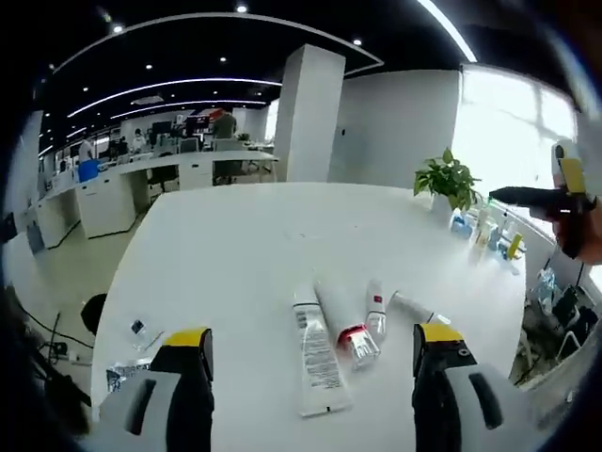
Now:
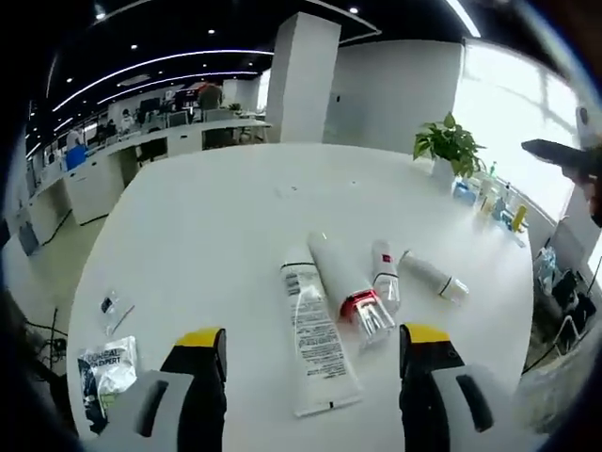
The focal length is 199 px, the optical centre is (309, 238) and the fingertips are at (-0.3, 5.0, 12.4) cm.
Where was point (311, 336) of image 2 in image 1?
[315, 358]
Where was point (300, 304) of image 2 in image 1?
[306, 335]
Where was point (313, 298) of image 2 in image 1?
[317, 330]
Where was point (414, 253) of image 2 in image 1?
[402, 293]
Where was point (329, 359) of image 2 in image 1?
[328, 375]
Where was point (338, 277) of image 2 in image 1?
[336, 314]
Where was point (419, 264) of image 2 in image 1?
[405, 302]
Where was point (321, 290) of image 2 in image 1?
[323, 324]
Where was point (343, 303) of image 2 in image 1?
[340, 334]
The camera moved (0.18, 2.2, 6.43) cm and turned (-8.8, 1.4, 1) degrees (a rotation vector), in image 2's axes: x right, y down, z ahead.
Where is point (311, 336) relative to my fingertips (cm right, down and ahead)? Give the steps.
Same point in image 1: (315, 358)
Lens distortion: too large to triangulate
Estimated depth ~ 16.8 cm
Right of the camera ~ 0.2 cm
Down from the camera ~ 9.1 cm
Offset = (right, down, depth) - fingertips = (0.2, 9.1, 16.8) - (-0.3, 5.0, 12.4) = (0.5, 4.1, 4.4) cm
Between the fingers? no
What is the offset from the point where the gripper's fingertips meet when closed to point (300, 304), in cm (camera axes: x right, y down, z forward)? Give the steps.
Same point in image 1: (306, 335)
Lens distortion: small
Corrected for the turn = (306, 335) rotated by (8.8, -1.4, -1) degrees = (303, 300)
Parallax in y = 300 - 304 = -4 px, too small to triangulate
Estimated depth ~ 18.8 cm
Right of the camera ~ -1.0 cm
Down from the camera ~ 6.5 cm
Offset = (right, down, depth) - fingertips = (-1.0, 6.5, 18.8) - (-0.3, 5.0, 12.4) = (-0.7, 1.5, 6.4) cm
Between the fingers? no
